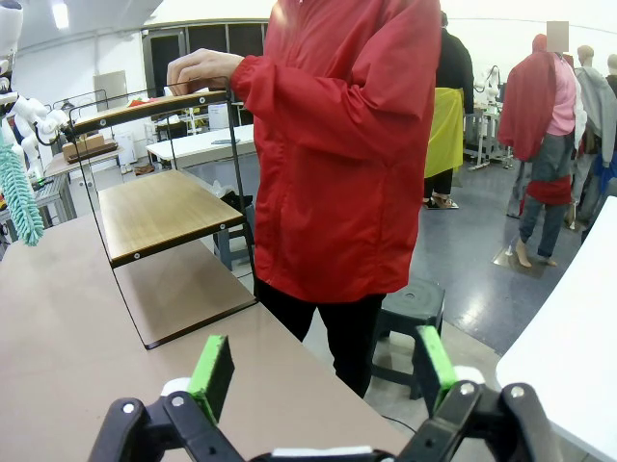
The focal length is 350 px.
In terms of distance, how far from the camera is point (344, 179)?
56.3 centimetres

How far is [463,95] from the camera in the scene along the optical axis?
2.432 meters

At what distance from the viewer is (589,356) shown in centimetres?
37.9

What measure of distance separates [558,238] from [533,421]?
298.1cm

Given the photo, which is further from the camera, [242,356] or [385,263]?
[385,263]

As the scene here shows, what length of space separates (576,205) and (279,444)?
10.703 feet

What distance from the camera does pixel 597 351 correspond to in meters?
0.383

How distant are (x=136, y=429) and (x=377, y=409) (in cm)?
136.0

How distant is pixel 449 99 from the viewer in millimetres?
2331

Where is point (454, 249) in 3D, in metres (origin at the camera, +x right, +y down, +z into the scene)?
(1.026, 0.063, 2.303)

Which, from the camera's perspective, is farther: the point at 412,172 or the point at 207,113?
the point at 207,113

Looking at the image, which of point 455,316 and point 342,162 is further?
point 455,316

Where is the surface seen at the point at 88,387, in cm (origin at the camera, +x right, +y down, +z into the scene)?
(-32.3, 21.5, 40.4)

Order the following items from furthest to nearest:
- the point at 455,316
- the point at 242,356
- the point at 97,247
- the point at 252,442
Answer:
the point at 455,316 → the point at 97,247 → the point at 242,356 → the point at 252,442

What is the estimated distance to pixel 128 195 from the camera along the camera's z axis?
0.640 meters

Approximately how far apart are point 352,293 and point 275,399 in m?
0.295

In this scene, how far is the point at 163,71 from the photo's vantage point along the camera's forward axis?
5903 mm

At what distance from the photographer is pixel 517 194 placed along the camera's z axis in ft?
8.167

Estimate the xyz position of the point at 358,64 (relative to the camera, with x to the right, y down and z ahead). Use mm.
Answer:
(72, -259, 459)

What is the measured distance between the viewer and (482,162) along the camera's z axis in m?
4.179

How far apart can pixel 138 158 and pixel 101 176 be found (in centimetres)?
122.6

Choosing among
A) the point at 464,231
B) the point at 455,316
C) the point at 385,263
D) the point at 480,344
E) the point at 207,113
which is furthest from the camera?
the point at 207,113

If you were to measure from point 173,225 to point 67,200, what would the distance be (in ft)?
8.199
